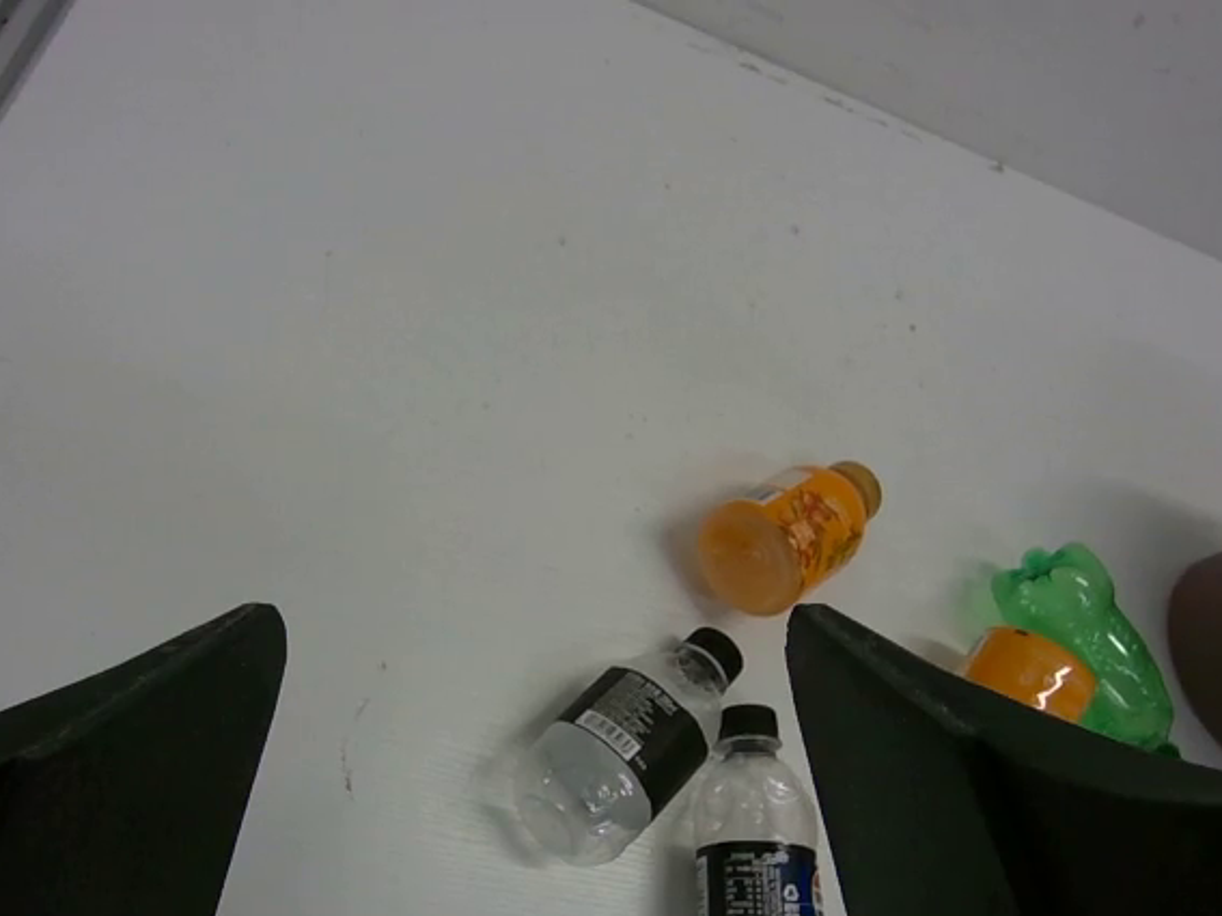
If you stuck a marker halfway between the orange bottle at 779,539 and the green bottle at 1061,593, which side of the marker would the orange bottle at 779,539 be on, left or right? left
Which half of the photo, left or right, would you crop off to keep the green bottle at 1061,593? left
